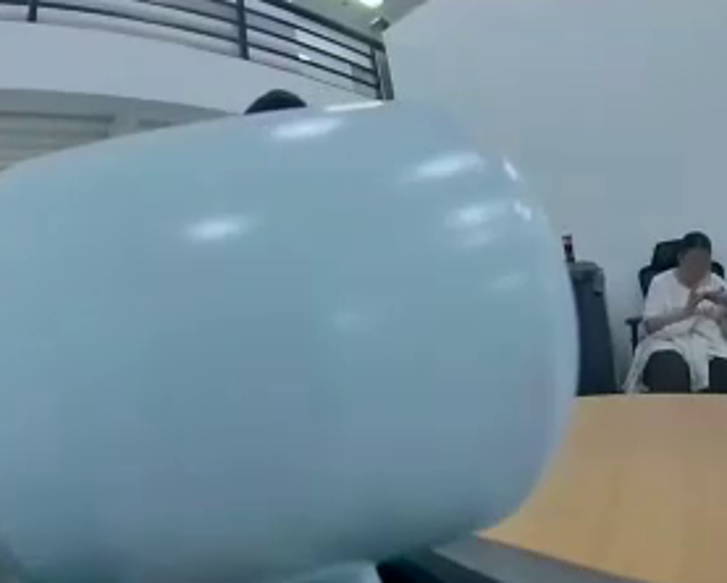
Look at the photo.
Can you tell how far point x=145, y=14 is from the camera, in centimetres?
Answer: about 197.1 centimetres
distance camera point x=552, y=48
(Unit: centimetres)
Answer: about 231.7 centimetres
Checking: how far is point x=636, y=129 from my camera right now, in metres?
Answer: about 2.056 metres
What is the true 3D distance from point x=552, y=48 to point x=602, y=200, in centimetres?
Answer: about 104.1 centimetres
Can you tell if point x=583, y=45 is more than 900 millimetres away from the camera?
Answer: yes
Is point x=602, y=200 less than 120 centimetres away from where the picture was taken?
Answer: no
